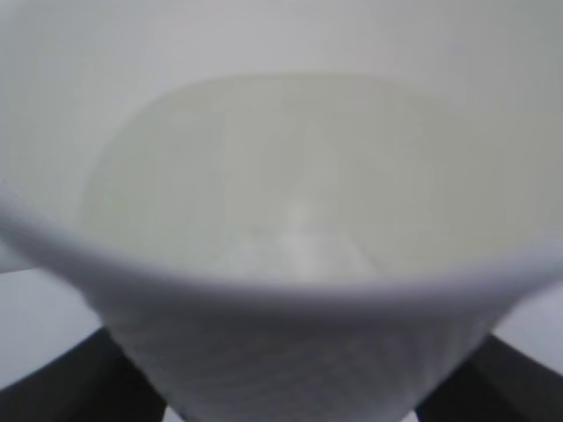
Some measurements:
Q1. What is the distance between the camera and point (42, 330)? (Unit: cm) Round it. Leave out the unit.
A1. 26

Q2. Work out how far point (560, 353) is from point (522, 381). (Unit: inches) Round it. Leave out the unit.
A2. 9

